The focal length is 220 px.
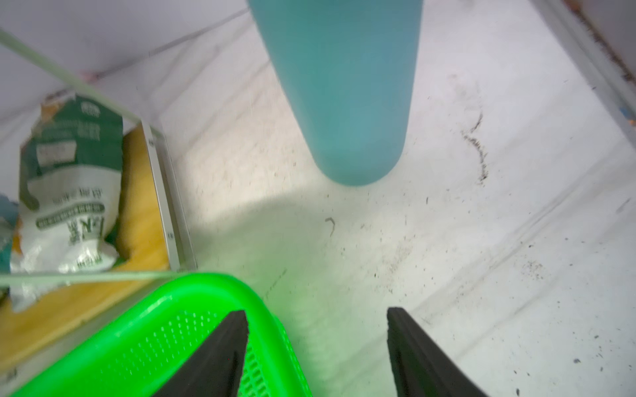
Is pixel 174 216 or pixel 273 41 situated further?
pixel 174 216

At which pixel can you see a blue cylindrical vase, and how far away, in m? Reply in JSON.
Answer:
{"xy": [344, 86], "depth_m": 0.112}

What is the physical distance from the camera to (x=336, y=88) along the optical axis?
114mm

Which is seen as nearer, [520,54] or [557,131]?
[557,131]

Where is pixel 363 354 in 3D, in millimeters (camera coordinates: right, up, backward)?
(44, -134, -198)

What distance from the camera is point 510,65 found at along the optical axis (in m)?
0.239

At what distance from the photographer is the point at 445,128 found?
0.237m

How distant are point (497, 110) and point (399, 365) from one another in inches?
10.08

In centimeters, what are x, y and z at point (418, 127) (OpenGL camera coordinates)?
(11.5, 6.8, -24.5)

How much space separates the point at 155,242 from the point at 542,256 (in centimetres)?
37.3

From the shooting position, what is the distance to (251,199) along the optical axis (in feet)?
0.884

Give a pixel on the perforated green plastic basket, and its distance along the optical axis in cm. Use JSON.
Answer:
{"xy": [192, 295], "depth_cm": 15.6}

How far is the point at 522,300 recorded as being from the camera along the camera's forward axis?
184 millimetres

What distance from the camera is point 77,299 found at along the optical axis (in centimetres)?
24.3

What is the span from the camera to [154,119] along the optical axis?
0.347m

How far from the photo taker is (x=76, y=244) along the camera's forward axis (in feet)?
0.737

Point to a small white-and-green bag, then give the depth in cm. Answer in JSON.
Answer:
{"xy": [68, 205], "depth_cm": 23.3}

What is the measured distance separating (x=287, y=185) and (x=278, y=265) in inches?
3.31

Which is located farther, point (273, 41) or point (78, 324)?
point (78, 324)

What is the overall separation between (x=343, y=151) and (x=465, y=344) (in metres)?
0.181
